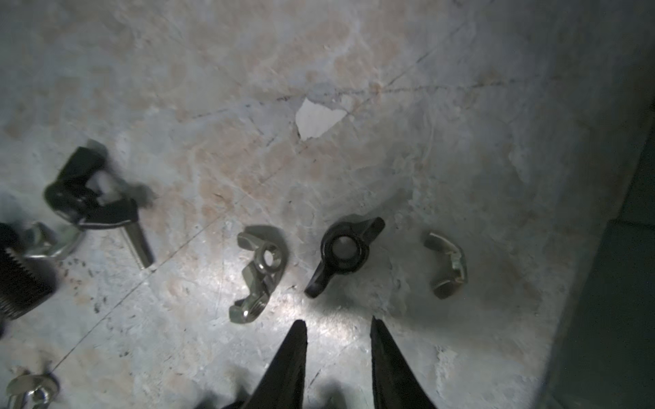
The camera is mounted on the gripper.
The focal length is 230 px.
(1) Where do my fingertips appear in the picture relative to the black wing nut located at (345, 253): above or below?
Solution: below
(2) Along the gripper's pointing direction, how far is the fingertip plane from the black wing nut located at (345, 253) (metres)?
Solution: 0.020 metres
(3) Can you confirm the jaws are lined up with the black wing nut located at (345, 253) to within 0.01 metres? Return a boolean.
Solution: false
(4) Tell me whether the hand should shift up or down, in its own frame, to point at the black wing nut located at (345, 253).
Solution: up
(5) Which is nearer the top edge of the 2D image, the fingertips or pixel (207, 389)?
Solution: the fingertips
